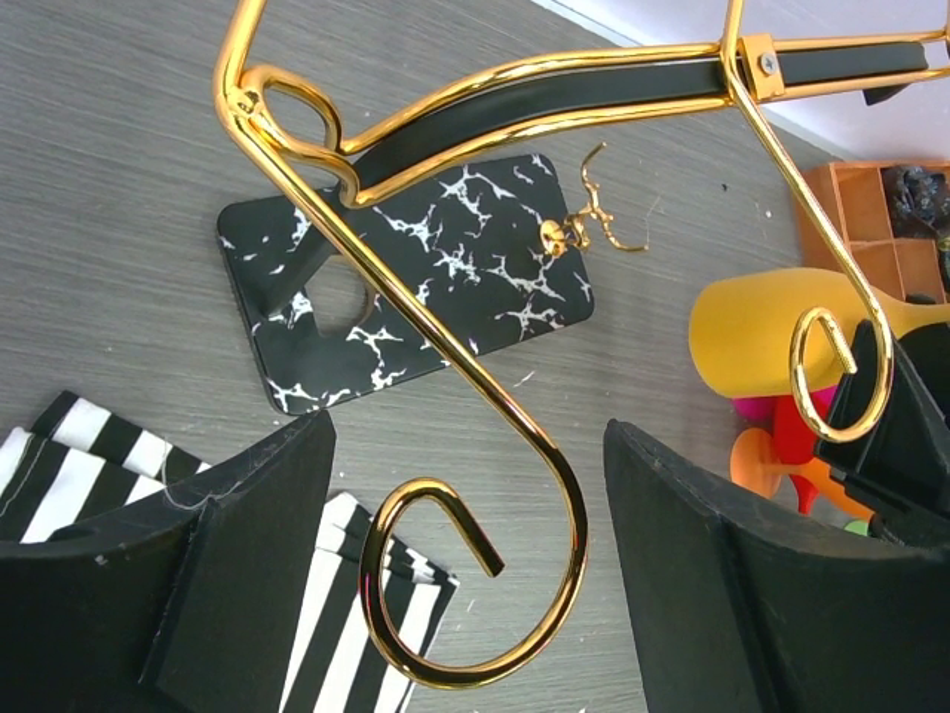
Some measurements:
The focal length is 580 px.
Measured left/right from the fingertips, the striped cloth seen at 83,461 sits 21.4 centimetres to the left.
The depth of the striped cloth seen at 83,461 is 31.7 centimetres.
